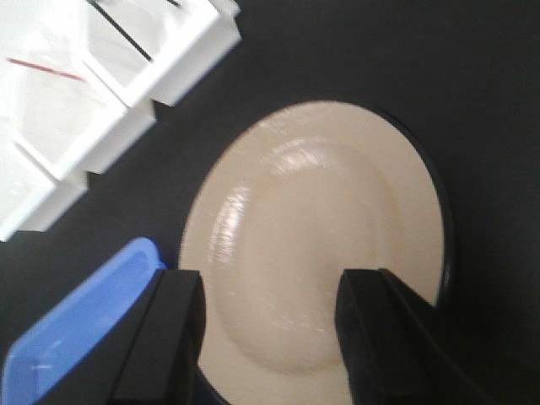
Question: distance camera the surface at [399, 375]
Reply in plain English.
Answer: Seen from the camera, the surface at [399, 375] lies at a depth of 7.2cm.

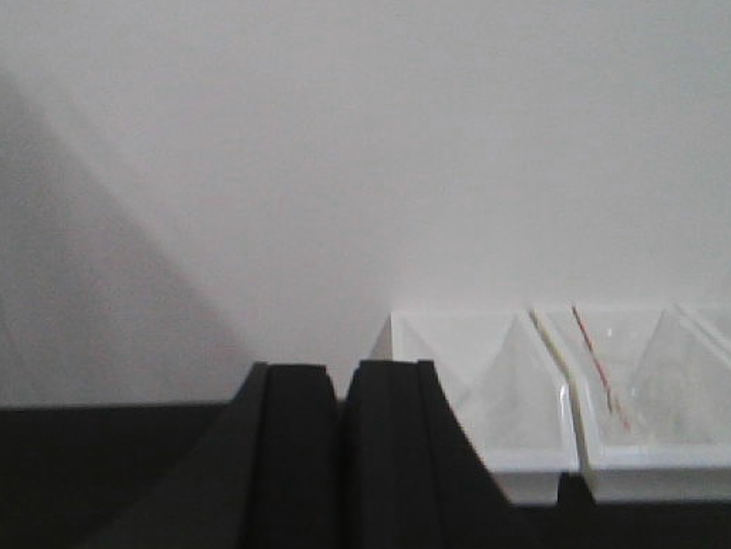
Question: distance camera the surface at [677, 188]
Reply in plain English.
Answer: Seen from the camera, the surface at [677, 188] lies at a depth of 79.2cm.

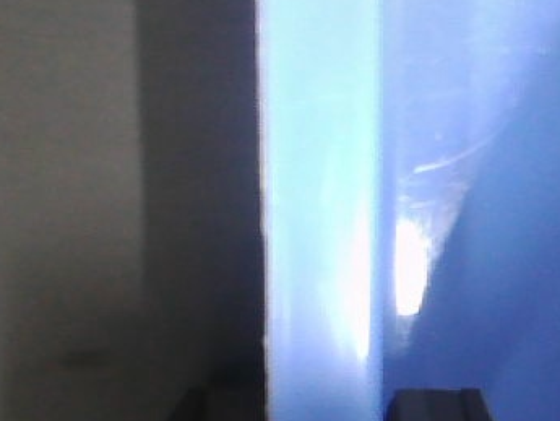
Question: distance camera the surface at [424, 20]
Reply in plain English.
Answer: Seen from the camera, the surface at [424, 20] lies at a depth of 12.6cm.

